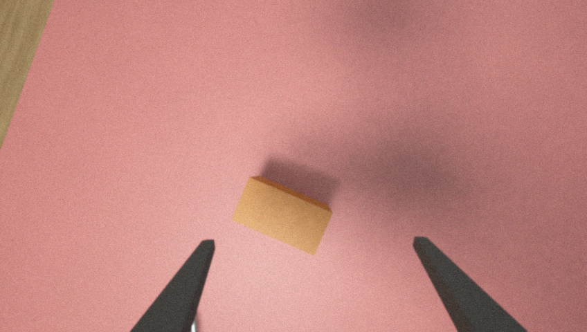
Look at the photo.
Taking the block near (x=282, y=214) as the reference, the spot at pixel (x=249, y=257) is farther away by 4.1 centimetres.
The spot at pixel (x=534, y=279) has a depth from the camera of 21.7 centimetres.
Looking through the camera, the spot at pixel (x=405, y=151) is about 22.1 centimetres away.
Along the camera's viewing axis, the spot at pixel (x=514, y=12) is 21.8 centimetres out.
